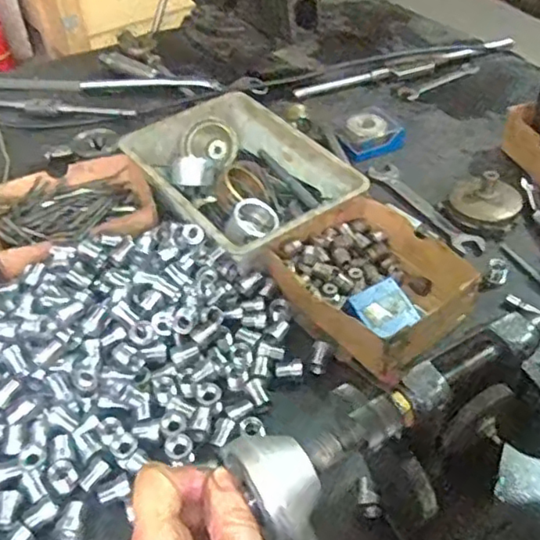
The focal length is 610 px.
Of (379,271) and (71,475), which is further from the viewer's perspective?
(379,271)

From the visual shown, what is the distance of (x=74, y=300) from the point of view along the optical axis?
526 mm

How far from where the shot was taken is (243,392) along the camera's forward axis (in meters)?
0.52

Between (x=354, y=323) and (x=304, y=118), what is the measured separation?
37.9 cm

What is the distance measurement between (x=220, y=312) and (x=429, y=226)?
26.2 centimetres

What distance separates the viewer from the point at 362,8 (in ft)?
3.86

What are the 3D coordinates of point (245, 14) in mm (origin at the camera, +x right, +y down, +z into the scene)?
(-40, -412, 975)

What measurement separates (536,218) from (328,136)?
0.28 meters

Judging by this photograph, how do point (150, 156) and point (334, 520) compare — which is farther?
point (150, 156)

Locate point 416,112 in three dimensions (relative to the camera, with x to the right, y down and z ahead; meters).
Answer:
(0.204, -0.220, 0.852)

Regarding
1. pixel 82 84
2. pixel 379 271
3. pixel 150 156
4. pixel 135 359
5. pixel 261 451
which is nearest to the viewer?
pixel 261 451

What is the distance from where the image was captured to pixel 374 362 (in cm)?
52.9

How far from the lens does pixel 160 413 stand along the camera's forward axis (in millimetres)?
509

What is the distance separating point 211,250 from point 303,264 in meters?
0.09

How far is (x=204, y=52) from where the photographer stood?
3.269ft

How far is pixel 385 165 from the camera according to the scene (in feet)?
2.48

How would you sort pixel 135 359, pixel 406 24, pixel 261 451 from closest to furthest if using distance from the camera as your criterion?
pixel 261 451, pixel 135 359, pixel 406 24

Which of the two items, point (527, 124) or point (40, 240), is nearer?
point (40, 240)

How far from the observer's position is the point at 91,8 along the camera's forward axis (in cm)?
206.8

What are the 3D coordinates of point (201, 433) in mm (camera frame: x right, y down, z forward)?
(-55, 130, 490)

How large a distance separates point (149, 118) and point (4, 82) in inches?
11.47

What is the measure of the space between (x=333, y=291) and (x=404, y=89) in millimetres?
436

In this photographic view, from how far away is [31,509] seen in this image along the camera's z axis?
44.7cm
